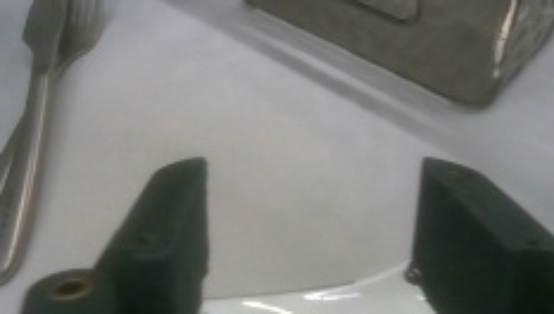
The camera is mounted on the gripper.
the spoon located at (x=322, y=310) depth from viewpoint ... 17.0 centimetres
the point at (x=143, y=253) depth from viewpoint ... 7.0 centimetres
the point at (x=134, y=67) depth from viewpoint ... 27.0 centimetres
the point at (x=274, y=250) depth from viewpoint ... 19.2 centimetres
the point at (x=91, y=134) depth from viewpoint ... 24.3 centimetres
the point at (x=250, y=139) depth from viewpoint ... 22.9 centimetres
